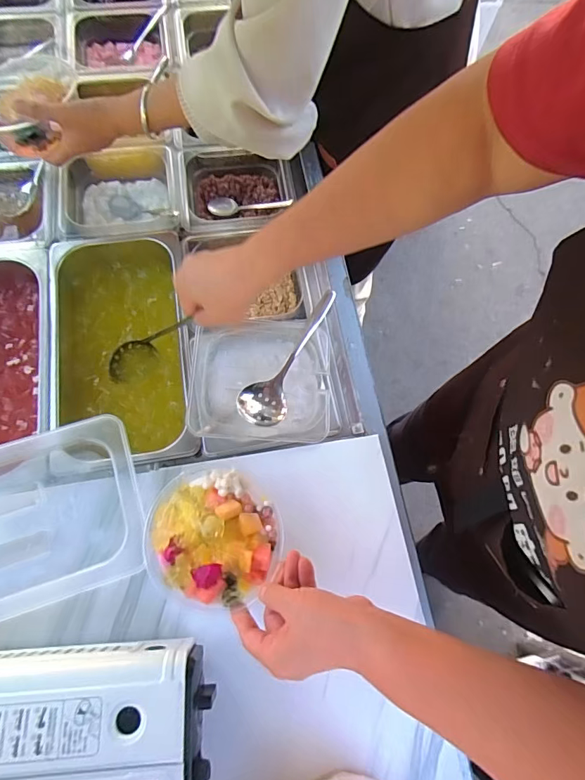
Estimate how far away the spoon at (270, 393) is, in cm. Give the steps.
Edges: (336, 296), (237, 409)
Physical span parallel to the image plane ≈ 19.6 cm
Apparent span = √((336 − 237)² + (409 − 296)²) = 150 px
Focal length ≈ 430 px
Depth = focal length × physical span ÷ apparent span = 430 × 19.6 ÷ 150 = 56.2 cm
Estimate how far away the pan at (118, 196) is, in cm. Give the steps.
Edges: (58, 192), (178, 192)
Physical span parallel to the image plane ≈ 18.4 cm
Apparent span = 178 − 58 = 120 px
Depth = focal length × physical span ÷ apparent span = 430 × 18.4 ÷ 120 = 65.9 cm
